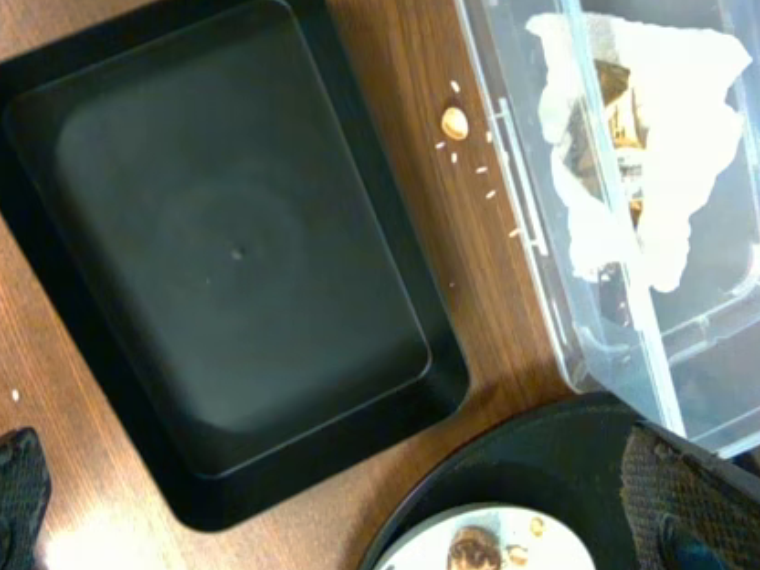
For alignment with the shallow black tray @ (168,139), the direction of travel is left.
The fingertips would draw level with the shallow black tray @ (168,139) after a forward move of 25.1 cm.
